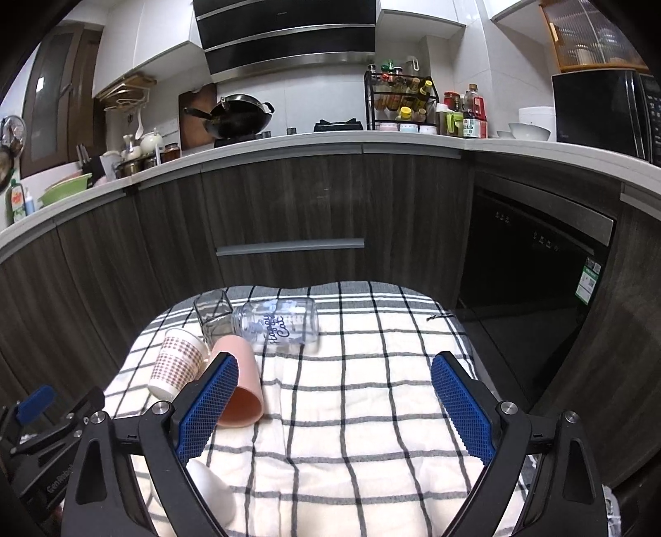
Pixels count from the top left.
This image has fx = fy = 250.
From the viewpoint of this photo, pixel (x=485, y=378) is 73.5 centimetres away.
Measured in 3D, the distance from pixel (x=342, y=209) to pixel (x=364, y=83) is 84.1 centimetres.
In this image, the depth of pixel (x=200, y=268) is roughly 97.4 centimetres.
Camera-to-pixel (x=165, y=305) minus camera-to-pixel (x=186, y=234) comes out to 17.4 centimetres.
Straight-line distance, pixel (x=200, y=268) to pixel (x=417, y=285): 90.7 centimetres.
